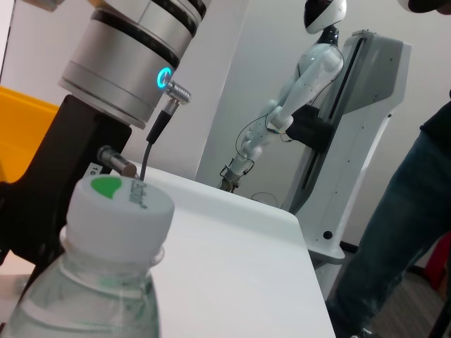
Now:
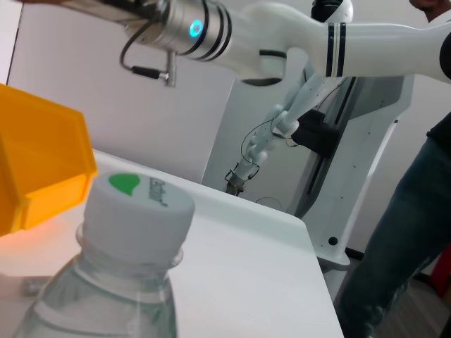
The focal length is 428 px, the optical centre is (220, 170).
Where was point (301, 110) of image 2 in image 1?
[295, 106]
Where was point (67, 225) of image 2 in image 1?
hidden
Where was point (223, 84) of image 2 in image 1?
[215, 81]
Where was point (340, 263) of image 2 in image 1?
[334, 257]
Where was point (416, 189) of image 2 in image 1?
[408, 183]
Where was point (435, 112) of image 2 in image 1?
[429, 106]
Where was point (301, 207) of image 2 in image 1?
[296, 202]
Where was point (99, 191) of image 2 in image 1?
[81, 195]
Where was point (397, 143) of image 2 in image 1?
[391, 137]
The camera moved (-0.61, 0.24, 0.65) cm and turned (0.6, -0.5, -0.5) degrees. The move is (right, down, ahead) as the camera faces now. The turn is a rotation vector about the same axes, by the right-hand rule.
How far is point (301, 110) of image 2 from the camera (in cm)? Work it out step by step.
In image 1: (295, 106)
Lens distortion: small
Without the rotation = (295, 106) rotated by (-0.6, 0.5, 0.5) degrees = (299, 111)
Shift in x = 299 - 301 = -2 px, too small to triangulate
Depth by eye ≈ 190.2 cm
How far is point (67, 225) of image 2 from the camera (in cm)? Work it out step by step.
In image 1: hidden, so can't triangulate
Depth by eye ≈ 47.9 cm
